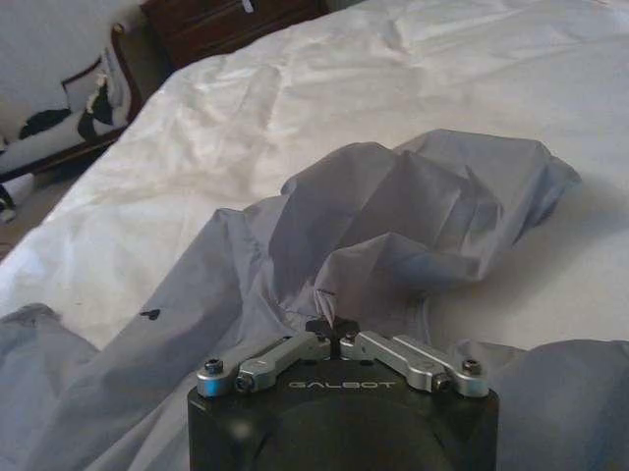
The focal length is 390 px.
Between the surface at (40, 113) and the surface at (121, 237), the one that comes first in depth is the surface at (121, 237).
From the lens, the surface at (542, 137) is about 38.2 cm away.
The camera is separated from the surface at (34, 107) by 348.0 cm.
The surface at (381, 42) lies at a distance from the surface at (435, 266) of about 74.0 cm.
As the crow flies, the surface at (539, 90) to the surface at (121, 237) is 56.3 cm.
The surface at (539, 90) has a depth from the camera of 44.4 cm.
